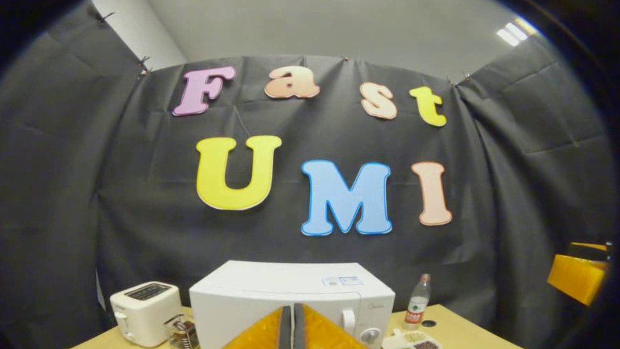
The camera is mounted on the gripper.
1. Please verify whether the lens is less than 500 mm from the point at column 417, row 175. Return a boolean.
False
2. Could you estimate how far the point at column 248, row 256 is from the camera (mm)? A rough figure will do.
735 mm
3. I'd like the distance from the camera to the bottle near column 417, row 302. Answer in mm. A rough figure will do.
532 mm
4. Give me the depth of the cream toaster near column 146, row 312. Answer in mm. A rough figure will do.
334 mm
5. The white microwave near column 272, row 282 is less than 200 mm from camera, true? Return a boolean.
False
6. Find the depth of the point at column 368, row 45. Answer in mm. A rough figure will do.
1921 mm
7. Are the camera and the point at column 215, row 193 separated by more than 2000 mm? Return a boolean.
False
